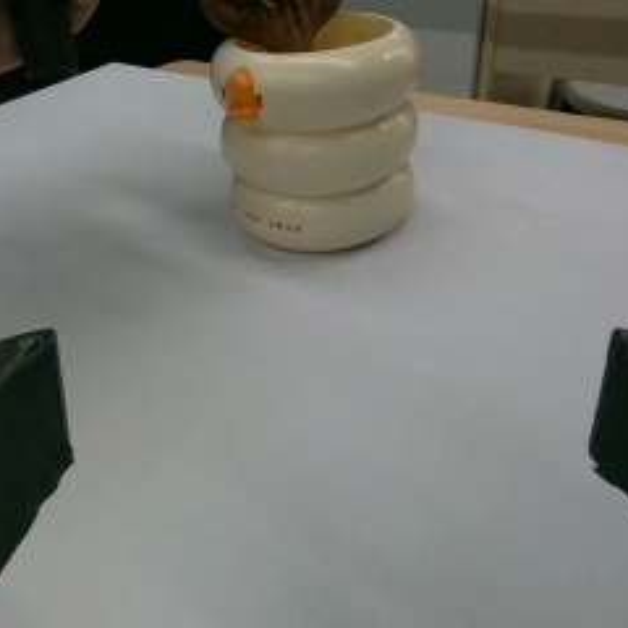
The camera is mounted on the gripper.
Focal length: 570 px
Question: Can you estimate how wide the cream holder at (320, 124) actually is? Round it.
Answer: 10 cm

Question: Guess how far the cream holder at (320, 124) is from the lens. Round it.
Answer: 26 cm

